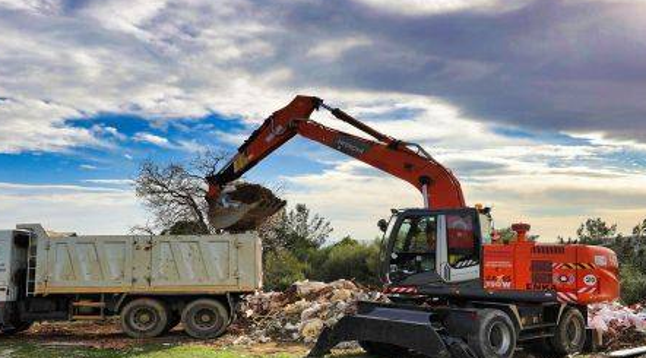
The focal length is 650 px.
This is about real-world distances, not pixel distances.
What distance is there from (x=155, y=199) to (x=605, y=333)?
15.9 metres

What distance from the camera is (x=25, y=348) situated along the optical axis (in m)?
13.5

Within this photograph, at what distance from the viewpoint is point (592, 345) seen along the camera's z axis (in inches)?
519

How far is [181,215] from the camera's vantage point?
78.3 feet

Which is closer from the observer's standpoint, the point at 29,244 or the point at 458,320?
the point at 458,320

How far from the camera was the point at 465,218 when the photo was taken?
1177cm

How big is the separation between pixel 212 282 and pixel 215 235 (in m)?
1.10

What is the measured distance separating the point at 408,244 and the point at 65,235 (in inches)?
335

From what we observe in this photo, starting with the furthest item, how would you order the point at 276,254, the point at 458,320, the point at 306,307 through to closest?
the point at 276,254, the point at 306,307, the point at 458,320

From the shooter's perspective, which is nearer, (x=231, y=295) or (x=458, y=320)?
(x=458, y=320)

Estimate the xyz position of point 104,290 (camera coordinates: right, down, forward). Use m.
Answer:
(-5.12, 2.60, 14.82)

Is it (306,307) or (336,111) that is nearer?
(336,111)

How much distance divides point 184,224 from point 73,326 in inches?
219

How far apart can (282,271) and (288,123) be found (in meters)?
11.6

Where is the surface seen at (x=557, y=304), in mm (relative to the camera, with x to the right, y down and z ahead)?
(4319, 2334, 12340)

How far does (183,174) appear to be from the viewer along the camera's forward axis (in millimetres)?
23655

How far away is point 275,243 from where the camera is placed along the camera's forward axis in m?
27.5

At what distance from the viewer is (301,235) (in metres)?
38.7

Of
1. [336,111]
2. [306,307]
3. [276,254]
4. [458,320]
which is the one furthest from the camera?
[276,254]

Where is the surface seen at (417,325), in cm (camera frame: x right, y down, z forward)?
(156, 243, 1086)

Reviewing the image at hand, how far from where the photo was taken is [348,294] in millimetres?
17805

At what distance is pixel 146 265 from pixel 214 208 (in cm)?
214

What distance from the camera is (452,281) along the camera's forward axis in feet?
38.3
